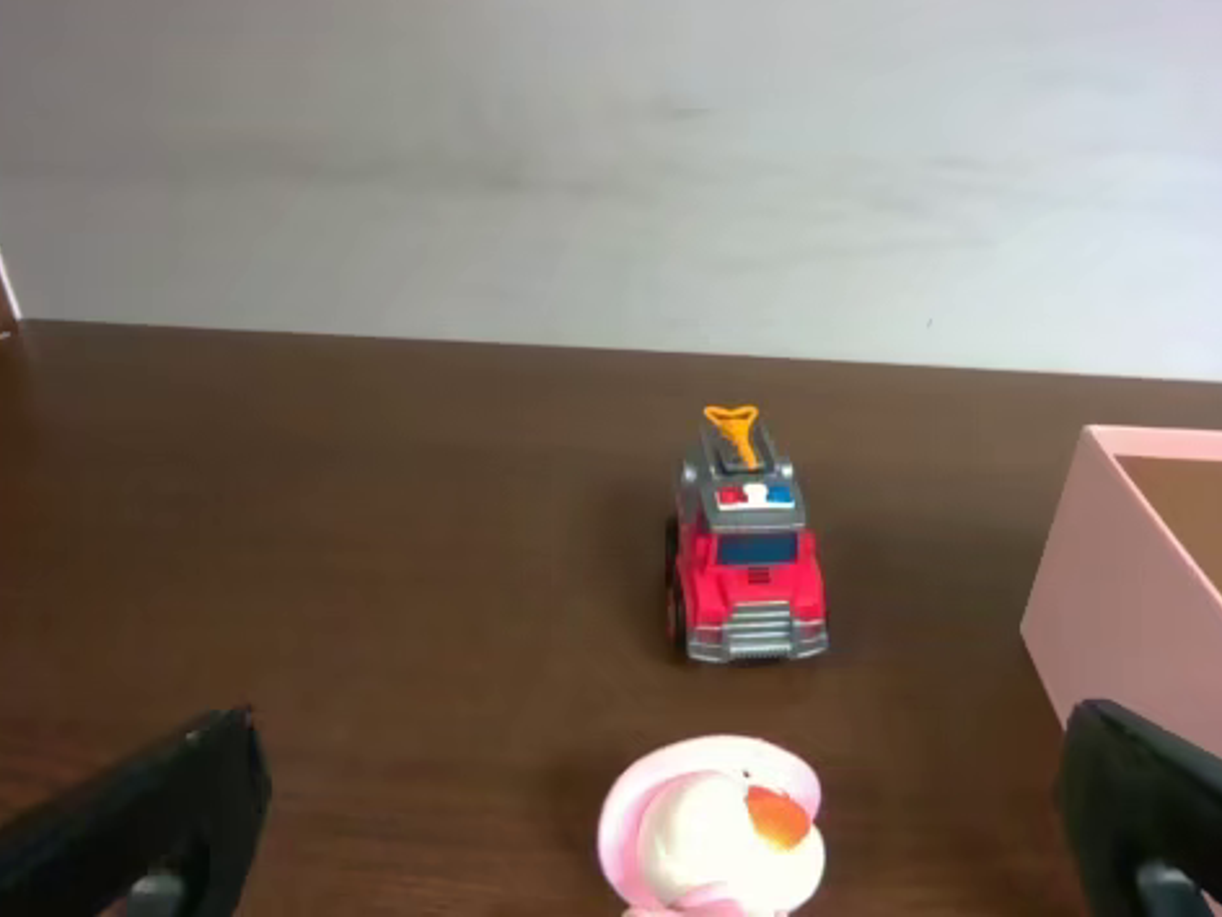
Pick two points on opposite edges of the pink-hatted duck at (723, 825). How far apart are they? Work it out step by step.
Real size ≈ 6.3 cm
Endpoints: (599, 825), (814, 825)
Apparent size = 814 − 599 = 215 px
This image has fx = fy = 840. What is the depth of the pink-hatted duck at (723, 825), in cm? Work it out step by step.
Depth = focal length × real size ÷ apparent size = 840 × 6.3 ÷ 215 = 24.6 cm
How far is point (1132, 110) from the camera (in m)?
0.525
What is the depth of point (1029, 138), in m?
0.538
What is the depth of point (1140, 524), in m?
0.278
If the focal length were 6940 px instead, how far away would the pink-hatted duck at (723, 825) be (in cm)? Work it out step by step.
Depth = focal length × real size ÷ apparent size = 6940 × 6.3 ÷ 215 = 203.4 cm
